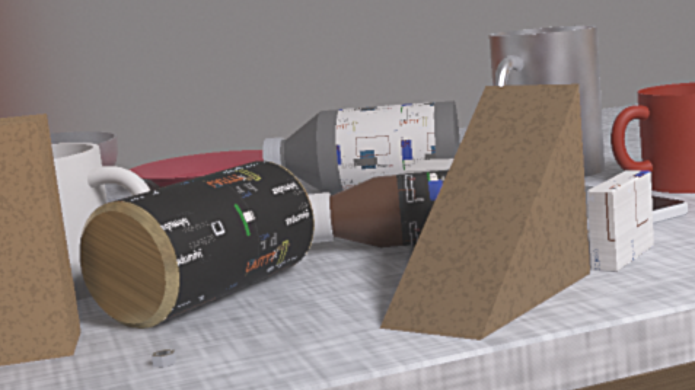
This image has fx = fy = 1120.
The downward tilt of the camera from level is 10 deg.
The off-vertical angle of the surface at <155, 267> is 0 deg.
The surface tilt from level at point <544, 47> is 90 deg.
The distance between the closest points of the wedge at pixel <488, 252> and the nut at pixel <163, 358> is 9.5cm.
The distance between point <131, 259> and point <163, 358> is 7.1cm.
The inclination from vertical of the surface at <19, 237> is 0 deg.
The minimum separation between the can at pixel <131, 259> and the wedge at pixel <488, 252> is 9.5cm.
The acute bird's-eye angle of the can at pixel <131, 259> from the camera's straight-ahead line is 35 deg.
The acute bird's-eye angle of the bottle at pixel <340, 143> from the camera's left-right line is 8 deg.
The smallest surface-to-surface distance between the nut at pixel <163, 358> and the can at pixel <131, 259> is 4.2cm.
